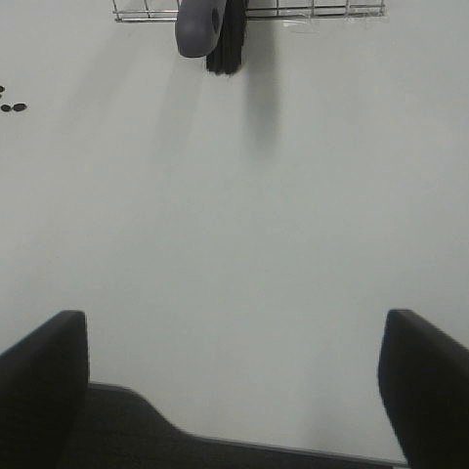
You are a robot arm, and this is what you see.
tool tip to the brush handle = 27.4 centimetres
